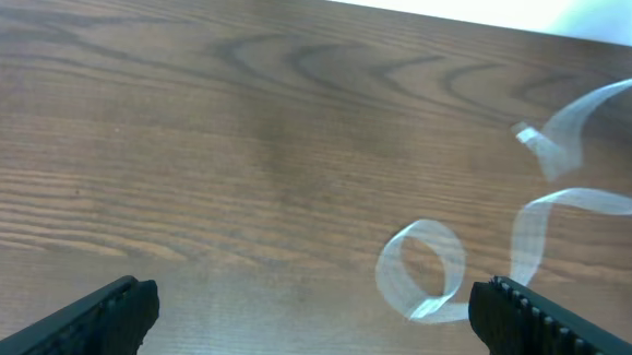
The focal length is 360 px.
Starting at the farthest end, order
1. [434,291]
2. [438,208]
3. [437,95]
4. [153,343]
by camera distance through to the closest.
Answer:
[437,95]
[438,208]
[434,291]
[153,343]

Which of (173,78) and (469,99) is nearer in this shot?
(173,78)

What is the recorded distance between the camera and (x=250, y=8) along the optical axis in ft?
1.510

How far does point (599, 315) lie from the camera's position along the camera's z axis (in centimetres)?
41.6

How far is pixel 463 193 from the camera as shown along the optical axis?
0.432 meters

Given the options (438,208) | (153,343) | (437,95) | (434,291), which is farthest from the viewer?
(437,95)

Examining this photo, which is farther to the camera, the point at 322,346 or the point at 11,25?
the point at 11,25

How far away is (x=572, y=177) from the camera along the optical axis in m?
0.459

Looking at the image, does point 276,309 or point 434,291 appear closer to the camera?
point 276,309

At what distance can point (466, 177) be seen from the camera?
0.439 m

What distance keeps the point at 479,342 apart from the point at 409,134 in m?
0.249

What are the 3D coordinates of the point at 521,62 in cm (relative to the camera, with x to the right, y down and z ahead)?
(29.1, -16.3, 49.6)

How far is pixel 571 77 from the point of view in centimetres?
50.2

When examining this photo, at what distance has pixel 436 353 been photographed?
14.98 inches

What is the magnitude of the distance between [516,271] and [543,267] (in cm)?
3.6

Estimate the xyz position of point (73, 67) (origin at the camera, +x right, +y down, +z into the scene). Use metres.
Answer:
(-0.283, -0.129, 0.408)

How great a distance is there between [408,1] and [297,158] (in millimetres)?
269

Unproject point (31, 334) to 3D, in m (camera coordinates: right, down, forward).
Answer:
(-0.051, 0.028, 0.063)

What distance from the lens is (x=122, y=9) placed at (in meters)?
0.436

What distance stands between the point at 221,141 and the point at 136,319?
1.115 feet

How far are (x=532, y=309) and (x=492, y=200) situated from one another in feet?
1.314

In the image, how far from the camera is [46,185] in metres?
0.372

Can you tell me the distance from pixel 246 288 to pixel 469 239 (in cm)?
26.3
